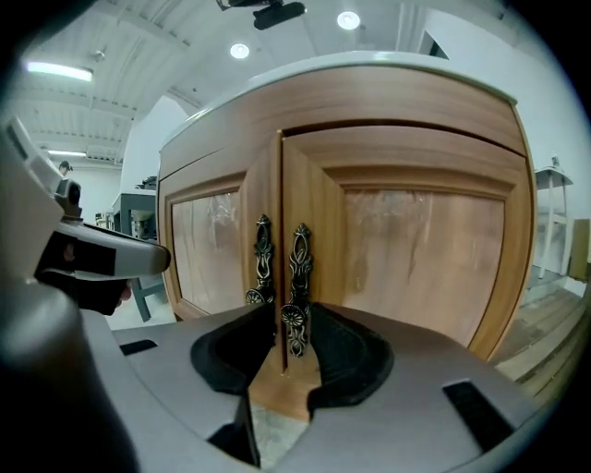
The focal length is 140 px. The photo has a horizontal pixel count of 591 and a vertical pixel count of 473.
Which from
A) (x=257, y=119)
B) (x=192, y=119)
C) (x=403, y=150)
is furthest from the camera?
(x=192, y=119)

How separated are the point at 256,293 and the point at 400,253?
5.00 inches

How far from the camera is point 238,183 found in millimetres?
131

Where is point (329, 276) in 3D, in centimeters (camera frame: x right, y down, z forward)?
(2.8, 3.5, 10.8)

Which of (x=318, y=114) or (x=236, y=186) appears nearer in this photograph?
(x=318, y=114)

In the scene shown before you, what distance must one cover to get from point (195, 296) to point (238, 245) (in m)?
0.149

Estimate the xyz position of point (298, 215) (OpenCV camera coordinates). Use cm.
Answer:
(0.3, -1.6, 12.0)

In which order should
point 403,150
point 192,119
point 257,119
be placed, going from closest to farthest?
point 403,150
point 257,119
point 192,119

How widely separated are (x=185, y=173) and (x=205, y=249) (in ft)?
0.390

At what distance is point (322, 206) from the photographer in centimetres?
10.8

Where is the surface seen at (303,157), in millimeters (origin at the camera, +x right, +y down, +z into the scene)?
(7, -61, 104)

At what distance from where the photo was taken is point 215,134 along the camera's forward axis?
0.138 meters

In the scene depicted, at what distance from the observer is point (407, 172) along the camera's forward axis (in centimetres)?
8.6

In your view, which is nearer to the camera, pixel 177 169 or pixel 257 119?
pixel 257 119

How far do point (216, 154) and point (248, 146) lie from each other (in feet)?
0.163

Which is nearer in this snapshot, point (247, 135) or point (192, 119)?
point (247, 135)

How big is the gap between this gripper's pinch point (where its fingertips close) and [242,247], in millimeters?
67

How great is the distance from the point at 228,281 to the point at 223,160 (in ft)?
0.464

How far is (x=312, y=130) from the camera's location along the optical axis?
0.331 feet

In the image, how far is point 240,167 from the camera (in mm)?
127

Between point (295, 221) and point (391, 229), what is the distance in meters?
0.080

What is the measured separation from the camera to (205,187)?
0.498 feet

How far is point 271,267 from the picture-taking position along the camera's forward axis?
0.408 ft

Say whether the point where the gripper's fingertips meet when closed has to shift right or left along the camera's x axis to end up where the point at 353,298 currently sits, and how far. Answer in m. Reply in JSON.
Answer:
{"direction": "right", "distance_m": 0.058}

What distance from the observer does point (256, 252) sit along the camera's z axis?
129 mm

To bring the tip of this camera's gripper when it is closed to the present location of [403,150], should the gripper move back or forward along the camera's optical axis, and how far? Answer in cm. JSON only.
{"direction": "back", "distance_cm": 2.5}

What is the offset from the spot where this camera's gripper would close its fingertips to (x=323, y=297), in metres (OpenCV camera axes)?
(0.031, 0.000, 0.002)
